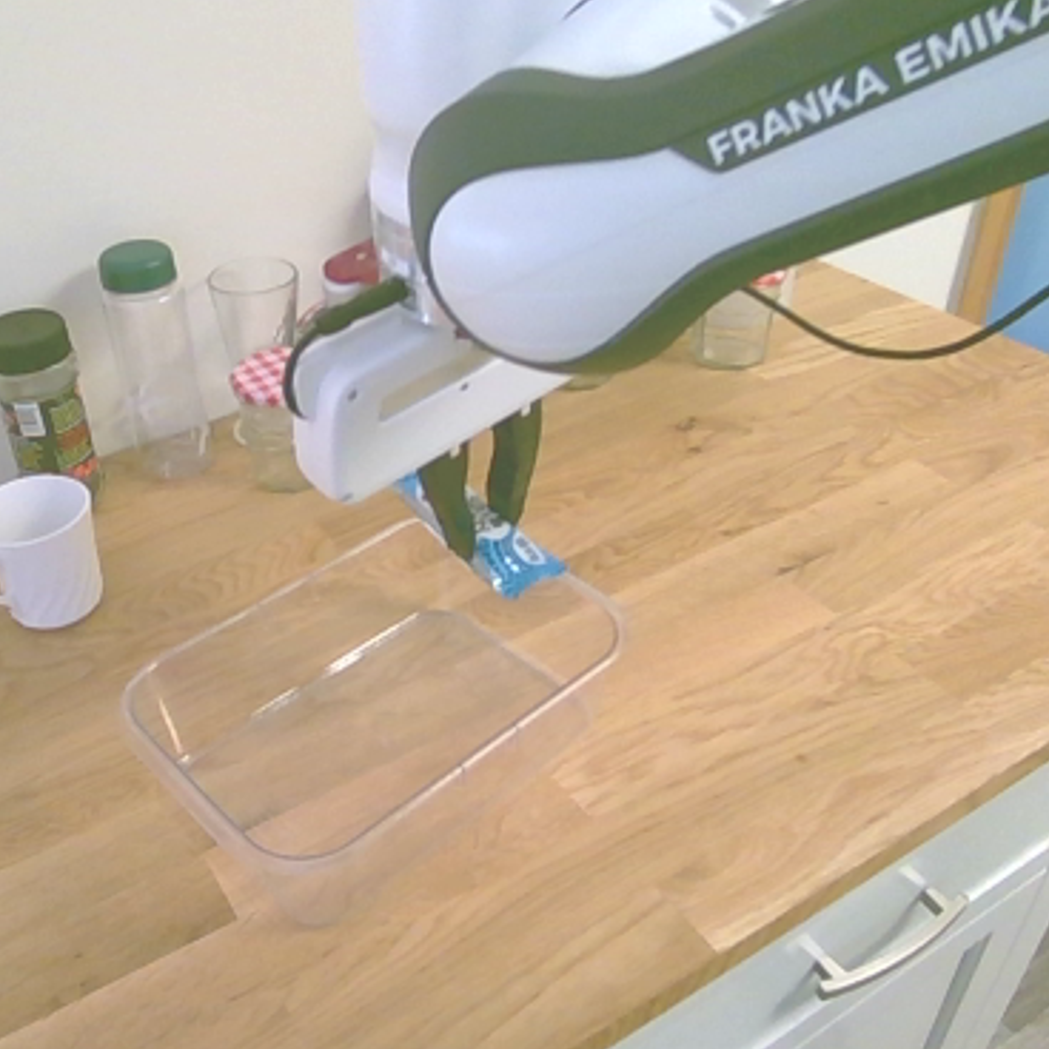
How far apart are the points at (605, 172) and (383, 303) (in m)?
0.19
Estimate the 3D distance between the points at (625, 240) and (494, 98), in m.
0.06
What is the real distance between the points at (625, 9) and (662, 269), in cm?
9.9
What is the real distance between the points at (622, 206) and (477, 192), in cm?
4.4
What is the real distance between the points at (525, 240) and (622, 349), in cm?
4.6
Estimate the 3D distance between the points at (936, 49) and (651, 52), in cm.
9.8
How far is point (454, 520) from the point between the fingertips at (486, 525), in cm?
3.0
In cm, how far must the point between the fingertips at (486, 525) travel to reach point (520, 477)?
4.1
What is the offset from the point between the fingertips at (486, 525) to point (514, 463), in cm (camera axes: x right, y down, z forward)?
1.1, -3.3, -3.8
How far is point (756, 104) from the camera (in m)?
0.28
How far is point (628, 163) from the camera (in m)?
0.30
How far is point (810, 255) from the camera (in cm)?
30.0
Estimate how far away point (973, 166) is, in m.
0.27
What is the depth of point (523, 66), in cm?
34.6
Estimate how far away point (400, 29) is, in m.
0.40
